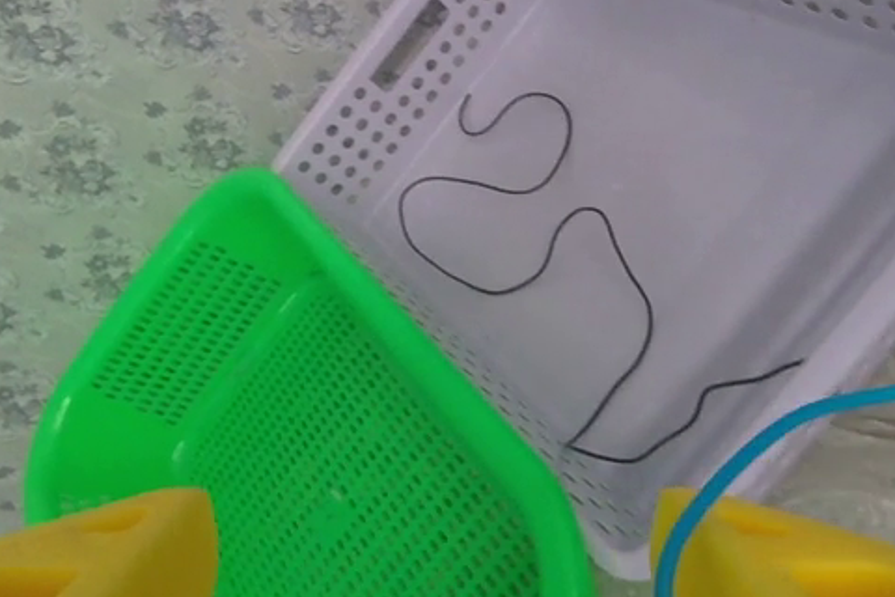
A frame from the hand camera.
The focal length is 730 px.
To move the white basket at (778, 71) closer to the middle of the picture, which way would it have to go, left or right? Left
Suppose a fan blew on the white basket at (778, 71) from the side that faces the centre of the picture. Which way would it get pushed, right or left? Right
